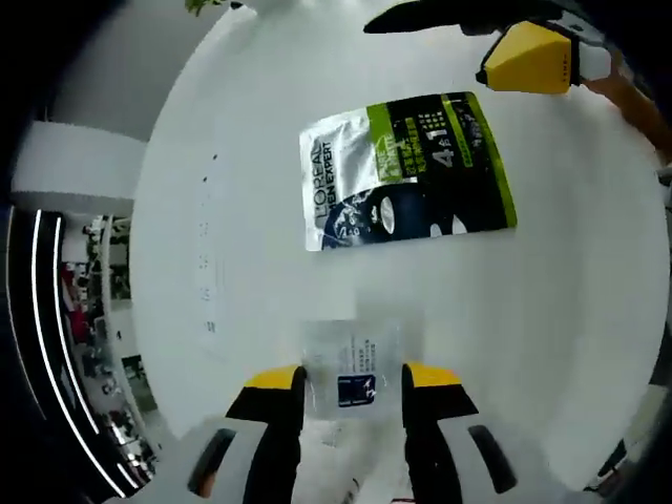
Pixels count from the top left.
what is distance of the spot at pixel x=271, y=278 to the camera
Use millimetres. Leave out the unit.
202
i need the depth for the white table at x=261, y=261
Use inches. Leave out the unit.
8.1
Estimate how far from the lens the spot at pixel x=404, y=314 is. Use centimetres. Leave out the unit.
15.5
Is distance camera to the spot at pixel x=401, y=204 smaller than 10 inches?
Yes
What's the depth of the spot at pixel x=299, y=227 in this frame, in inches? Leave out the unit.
7.4
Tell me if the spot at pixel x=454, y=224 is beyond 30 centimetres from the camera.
No
